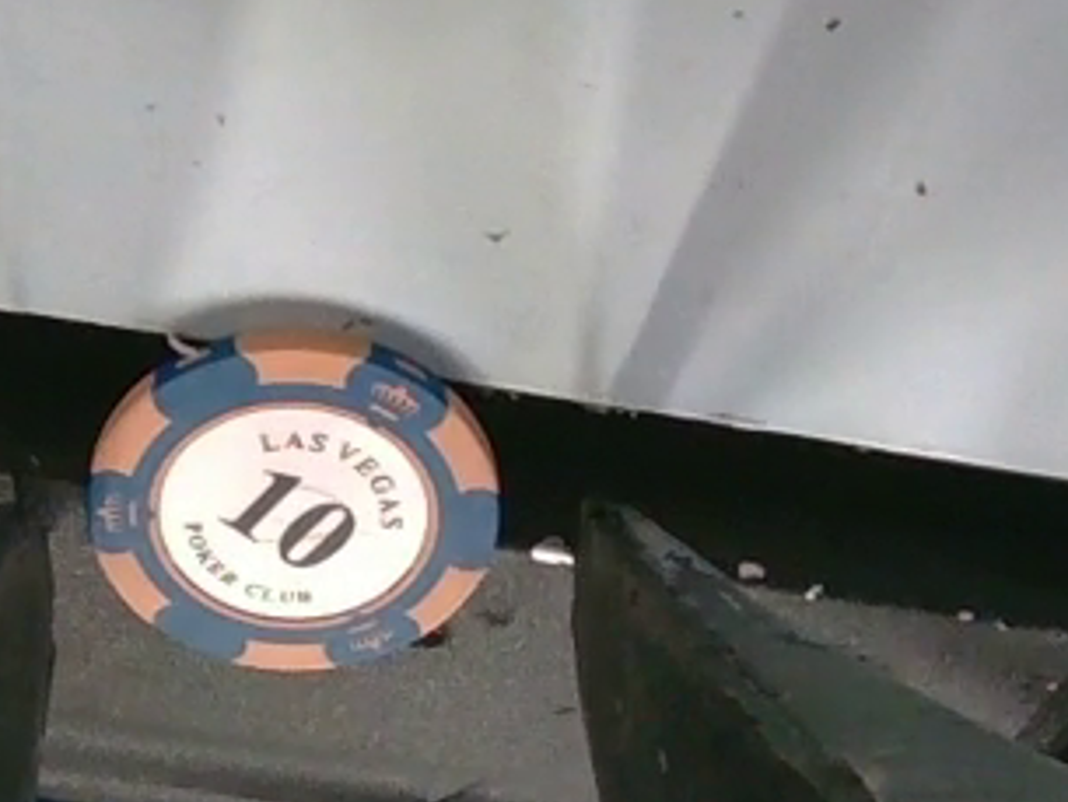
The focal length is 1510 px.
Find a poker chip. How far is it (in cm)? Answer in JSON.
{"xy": [288, 471], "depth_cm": 14.2}
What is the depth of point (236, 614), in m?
0.154
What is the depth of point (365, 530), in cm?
14.7
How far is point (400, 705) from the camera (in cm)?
16.9
